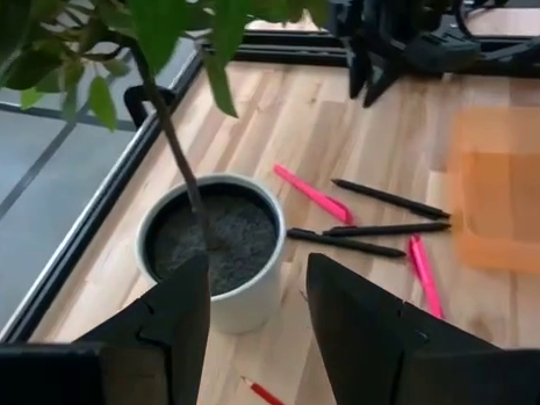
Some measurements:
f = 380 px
Report fingertip-to-pink pen at pixel (330, 204) range. Answer in m. No need to be exact.
Answer: 0.39
Compute the distance between the fingertips and the white pot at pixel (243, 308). Answer in m. No need to be exact.
Answer: 0.23
Could you tell me how far to the left or right the black pen at pixel (418, 208) is from the fingers in m? No need to be exact. Positive means right.
Answer: 0.21
how far do the fingers have to go forward to get to the black pen at pixel (418, 208)
Answer in m. No need to be exact.
Answer: 0.33
